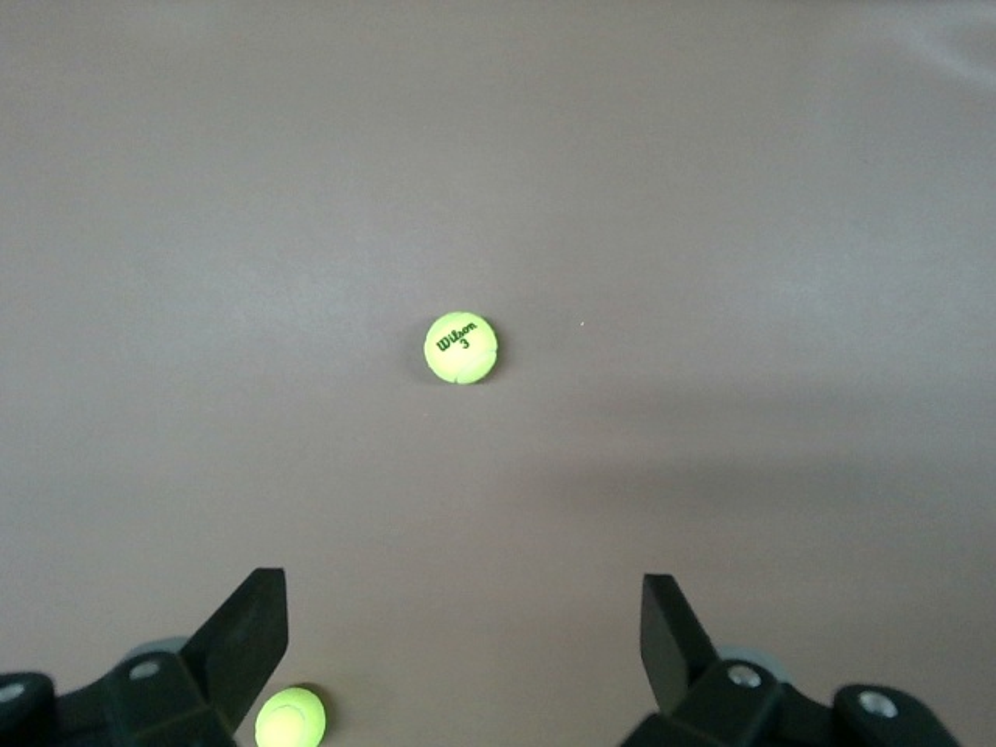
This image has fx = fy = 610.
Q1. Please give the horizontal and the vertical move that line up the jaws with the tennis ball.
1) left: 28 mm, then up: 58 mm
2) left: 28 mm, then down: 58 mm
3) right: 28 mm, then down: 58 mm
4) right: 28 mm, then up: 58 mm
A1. 1

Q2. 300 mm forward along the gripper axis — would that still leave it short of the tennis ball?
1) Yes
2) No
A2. 1

